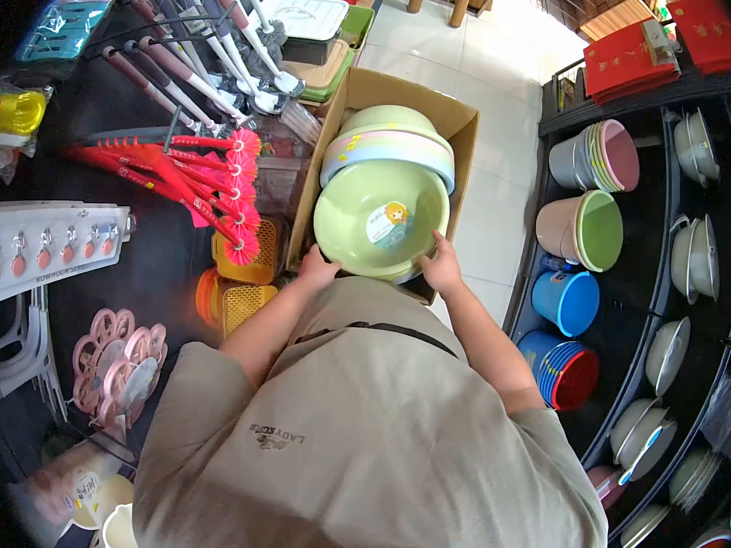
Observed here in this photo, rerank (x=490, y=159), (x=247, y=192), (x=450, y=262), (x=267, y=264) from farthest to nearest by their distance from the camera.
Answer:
(x=490, y=159)
(x=267, y=264)
(x=247, y=192)
(x=450, y=262)

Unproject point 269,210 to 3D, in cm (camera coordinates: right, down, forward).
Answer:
(-37.5, -24.6, 103.4)

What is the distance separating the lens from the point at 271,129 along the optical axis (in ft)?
3.297

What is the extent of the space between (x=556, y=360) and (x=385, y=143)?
50.96 inches

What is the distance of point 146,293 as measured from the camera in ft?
3.068

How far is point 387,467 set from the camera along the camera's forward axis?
0.180 m

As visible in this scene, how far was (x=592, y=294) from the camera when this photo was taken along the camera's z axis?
1168mm

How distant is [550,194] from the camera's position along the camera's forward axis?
1382 millimetres

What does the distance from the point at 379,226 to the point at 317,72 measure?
2.239 feet

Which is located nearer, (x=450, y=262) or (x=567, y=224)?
(x=450, y=262)

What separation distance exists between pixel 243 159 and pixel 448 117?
572 mm

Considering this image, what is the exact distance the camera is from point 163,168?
28.1 centimetres

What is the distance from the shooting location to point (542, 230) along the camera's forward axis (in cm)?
128.1

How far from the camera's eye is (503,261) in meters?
1.567

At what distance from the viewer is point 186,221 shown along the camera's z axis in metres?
0.944

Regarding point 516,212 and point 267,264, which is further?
point 516,212

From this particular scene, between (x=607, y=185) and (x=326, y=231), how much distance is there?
1.332 m

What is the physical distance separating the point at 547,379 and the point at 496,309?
0.613 m

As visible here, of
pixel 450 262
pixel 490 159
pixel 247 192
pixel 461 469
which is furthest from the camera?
pixel 490 159

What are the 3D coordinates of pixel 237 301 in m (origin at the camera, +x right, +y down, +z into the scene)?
(-0.482, 0.102, 0.983)

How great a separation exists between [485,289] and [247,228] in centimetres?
141.3

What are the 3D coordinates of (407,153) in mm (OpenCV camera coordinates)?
(96, -283, 614)
